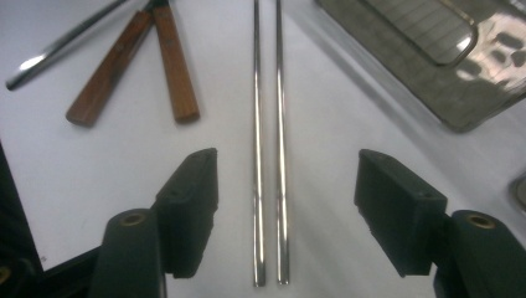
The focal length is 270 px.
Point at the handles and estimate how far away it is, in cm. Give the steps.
Position in the image: (168, 67)
Opposite edges: (164, 66), (184, 61)
Apparent span = sqrt((184 - 164)^2 + (66 - 61)^2) = 21 px
Actual span: about 1.4 cm
Depth = focal length * actual span / apparent span = 270 * 1.4 / 21 = 18.0 cm
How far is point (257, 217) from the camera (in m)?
0.155
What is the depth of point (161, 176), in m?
0.166
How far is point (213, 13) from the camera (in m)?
0.211
